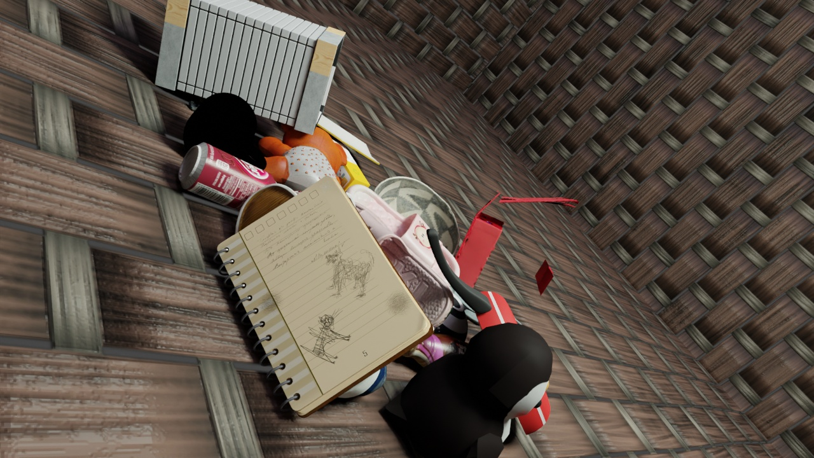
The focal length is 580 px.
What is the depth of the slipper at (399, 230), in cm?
90.9
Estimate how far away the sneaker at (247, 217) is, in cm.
70.0
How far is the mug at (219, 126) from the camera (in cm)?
81.9
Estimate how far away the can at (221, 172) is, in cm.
75.2
